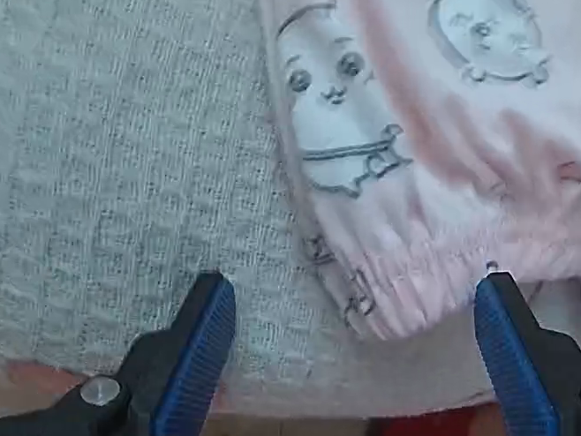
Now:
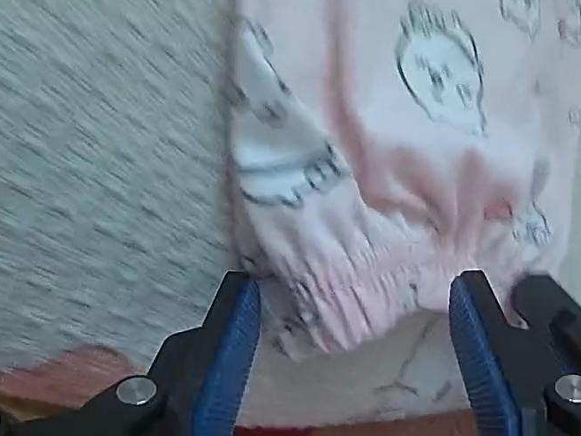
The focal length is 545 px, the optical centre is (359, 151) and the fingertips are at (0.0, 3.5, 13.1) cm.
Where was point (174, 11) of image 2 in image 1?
[194, 15]
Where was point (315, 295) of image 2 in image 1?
[372, 283]
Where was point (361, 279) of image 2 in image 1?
[417, 266]
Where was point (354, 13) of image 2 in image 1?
out of view
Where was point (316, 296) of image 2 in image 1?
[373, 284]
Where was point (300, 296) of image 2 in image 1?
[357, 285]
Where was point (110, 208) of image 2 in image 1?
[166, 207]
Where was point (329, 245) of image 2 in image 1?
[385, 232]
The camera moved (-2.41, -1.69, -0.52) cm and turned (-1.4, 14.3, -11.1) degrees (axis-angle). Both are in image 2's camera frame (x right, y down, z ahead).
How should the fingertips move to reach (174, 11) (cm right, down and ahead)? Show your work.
Match in image 1: (194, 15)
Lens distortion: noticeable, but triangulation still works here
Without the rotation = (194, 15) rotated by (1.4, -14.3, 11.1) degrees = (65, -62)
Parallax in x = 65 - 174 = -109 px
Pixels from centre = 65 - 359 = -294 px
Depth = (focal length * move right - pixels from centre * move ahead) / parallax = (545 * (-2.41) - (-294) * (-0.52)) / (-109) = (-1313.45 - 152.88) / (-109) = -1466.33 / (-109) = 13.5 cm
Right of the camera ~ -4.9 cm
Down from the camera ~ -3.7 cm
Offset = (right, down, depth) - fingertips = (-4.9, -3.7, 13.5) - (0.0, 3.5, 13.1) = (-4.9, -7.2, 0.4) cm
Between the fingers? no
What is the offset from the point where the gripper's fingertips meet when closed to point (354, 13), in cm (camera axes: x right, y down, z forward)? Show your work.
Match in image 1: out of view, so can't triangulate
Estimated depth ~ 15.2 cm
Right of the camera = (x - centre x) * depth / focal length = (354 - 359) * 15.2 / 545 = -0.1 cm
Down from the camera = (y - centre y) * depth / focal length = (13 - 151) * 15.2 / 545 = -3.8 cm
Offset = (right, down, depth) - fingertips = (-0.1, -3.8, 15.2) - (0.0, 3.5, 13.1) = (-0.1, -7.3, 2.1) cm
Between the fingers? no
